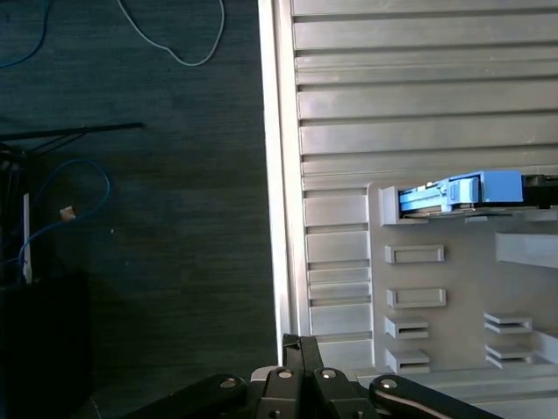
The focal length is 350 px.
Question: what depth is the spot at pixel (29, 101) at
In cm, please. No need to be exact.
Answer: 123 cm

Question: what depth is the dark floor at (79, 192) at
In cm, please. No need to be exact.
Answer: 122 cm

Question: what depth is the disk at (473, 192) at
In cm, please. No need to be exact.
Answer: 22 cm

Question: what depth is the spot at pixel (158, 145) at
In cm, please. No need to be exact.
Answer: 123 cm

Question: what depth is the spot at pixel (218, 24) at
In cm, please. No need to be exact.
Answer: 126 cm

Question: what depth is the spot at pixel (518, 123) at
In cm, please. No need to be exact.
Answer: 39 cm

